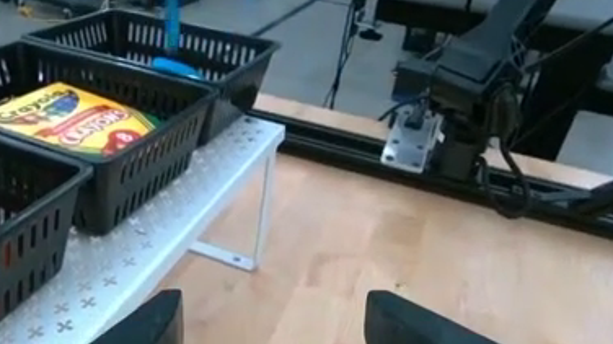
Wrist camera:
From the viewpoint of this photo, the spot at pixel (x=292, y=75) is 3332 millimetres away.
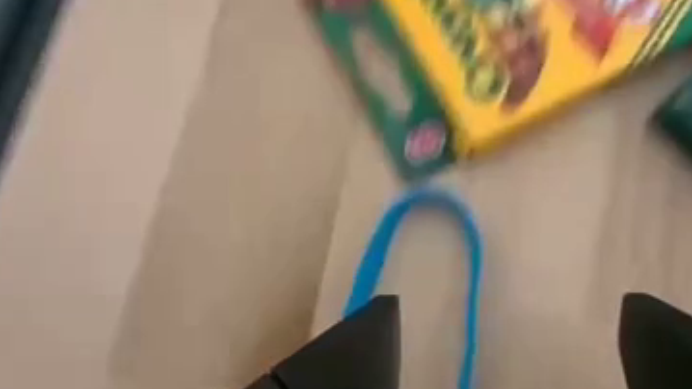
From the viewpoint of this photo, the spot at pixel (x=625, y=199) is 152 millimetres away.
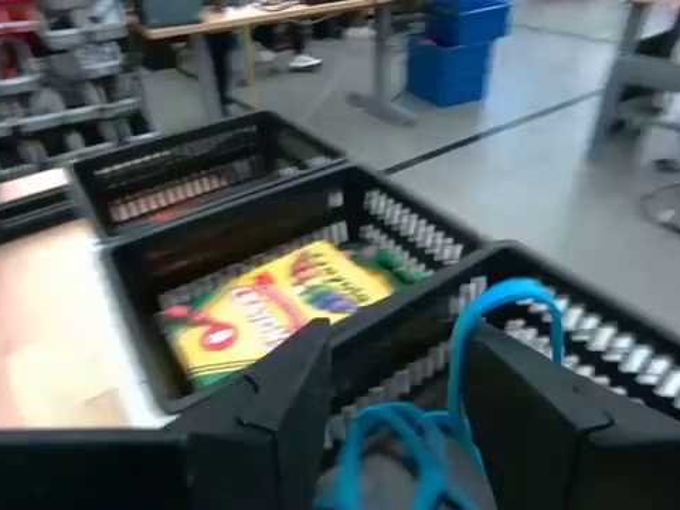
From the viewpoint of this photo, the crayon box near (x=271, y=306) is 229 millimetres away.
